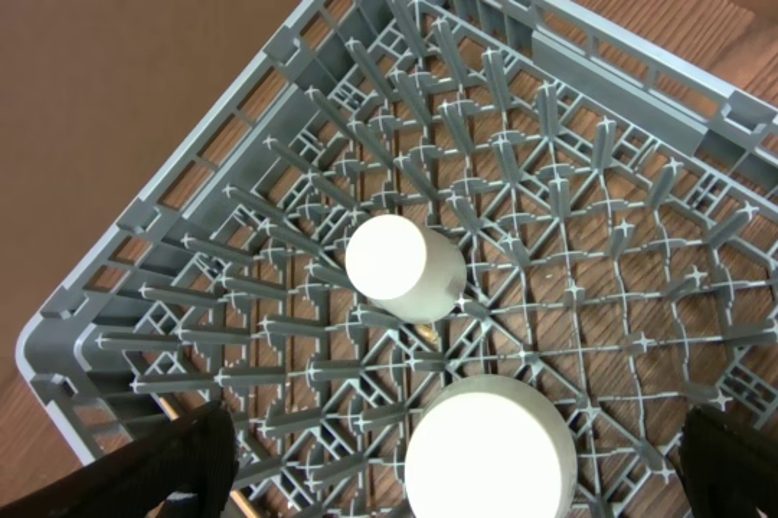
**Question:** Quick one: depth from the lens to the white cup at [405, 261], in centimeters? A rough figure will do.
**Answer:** Around 30 centimeters

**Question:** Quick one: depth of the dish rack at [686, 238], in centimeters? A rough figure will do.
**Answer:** Around 37 centimeters

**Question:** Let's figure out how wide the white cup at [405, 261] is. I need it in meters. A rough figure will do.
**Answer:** Around 0.06 meters

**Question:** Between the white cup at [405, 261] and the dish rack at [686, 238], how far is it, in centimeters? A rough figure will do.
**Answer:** Around 23 centimeters

